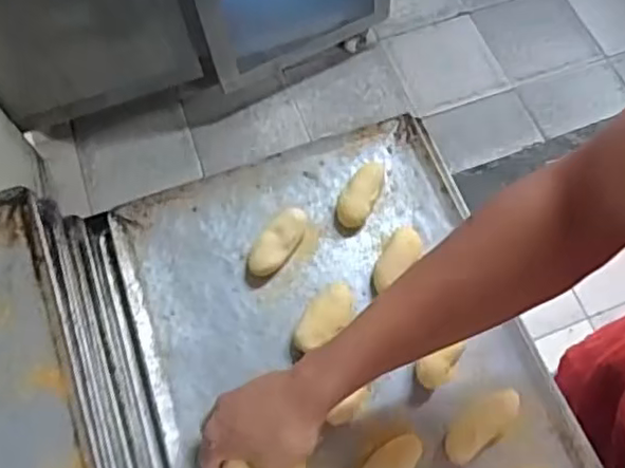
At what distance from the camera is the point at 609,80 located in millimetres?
1657

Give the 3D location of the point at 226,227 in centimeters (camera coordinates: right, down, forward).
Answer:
(-8.4, -0.8, 65.2)

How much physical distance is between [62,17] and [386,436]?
127.1 centimetres

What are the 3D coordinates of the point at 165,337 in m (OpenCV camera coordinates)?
(-0.134, 0.094, 0.614)

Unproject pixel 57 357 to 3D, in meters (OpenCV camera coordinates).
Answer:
(-0.179, 0.086, 0.479)

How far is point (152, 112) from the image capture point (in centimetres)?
176.8

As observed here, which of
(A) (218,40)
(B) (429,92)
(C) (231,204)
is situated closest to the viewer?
(C) (231,204)

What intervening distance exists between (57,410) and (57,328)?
58mm

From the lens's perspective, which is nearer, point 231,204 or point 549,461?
point 549,461

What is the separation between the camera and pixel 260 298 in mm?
627

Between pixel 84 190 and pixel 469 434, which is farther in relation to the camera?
pixel 84 190

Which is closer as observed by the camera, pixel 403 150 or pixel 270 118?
pixel 403 150

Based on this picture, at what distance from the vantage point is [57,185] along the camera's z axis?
1.778 metres

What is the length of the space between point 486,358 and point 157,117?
140.6cm

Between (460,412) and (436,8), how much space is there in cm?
153.6

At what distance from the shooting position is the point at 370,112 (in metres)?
1.736

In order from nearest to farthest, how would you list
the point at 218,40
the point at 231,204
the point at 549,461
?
the point at 549,461
the point at 231,204
the point at 218,40

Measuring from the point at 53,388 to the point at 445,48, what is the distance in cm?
155.1

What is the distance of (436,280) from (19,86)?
4.592ft

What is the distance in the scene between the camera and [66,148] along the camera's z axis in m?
1.769

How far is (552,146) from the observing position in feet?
5.304

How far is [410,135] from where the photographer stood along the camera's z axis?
0.675m

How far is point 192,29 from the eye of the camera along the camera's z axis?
1.532 meters
